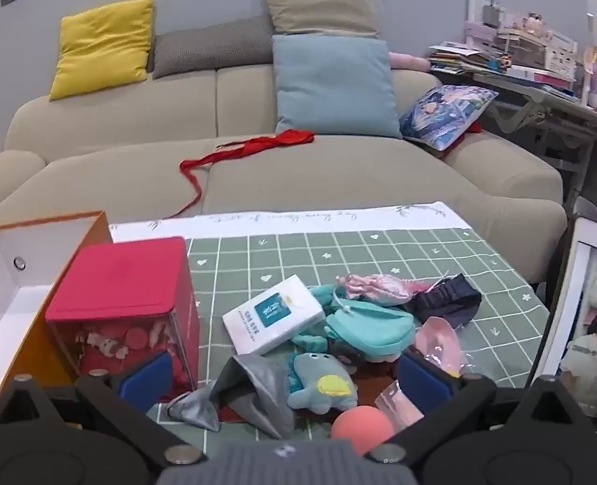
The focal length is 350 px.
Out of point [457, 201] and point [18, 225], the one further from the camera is point [457, 201].
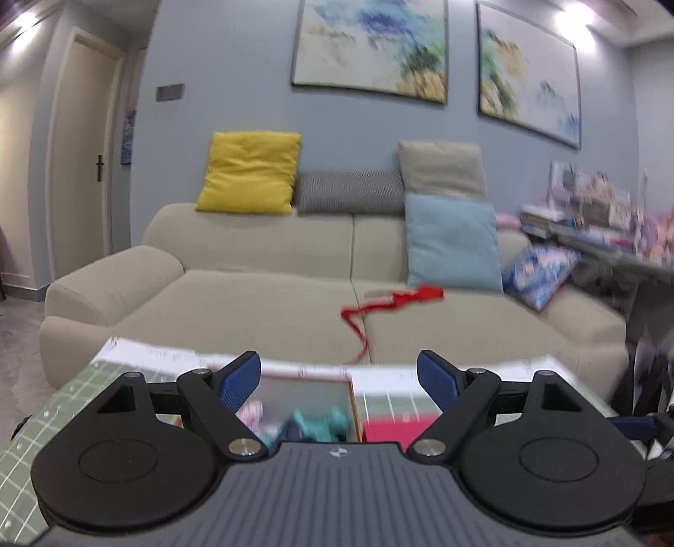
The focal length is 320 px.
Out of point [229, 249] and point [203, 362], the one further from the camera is point [229, 249].
